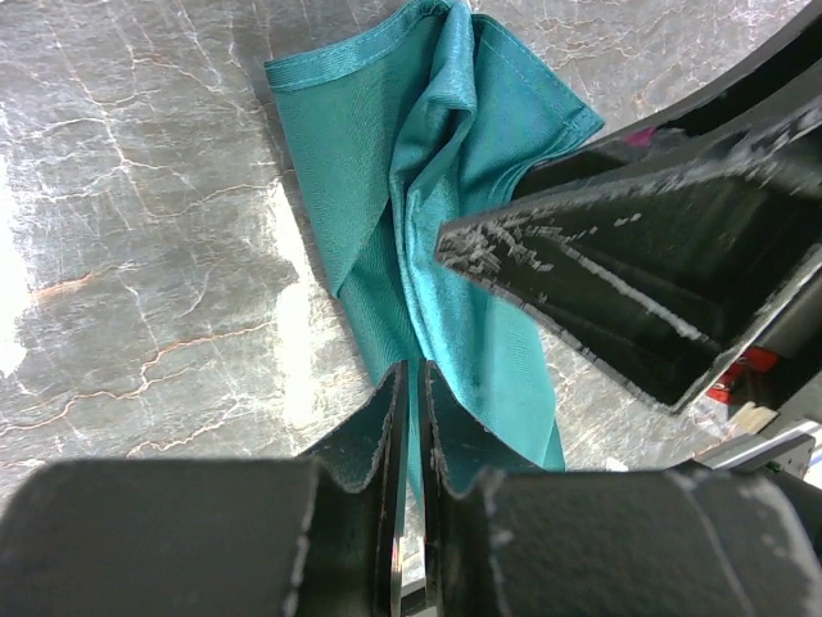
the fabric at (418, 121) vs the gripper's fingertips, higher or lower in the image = higher
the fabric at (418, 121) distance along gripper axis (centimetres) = 7.5
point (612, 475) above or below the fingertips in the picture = below
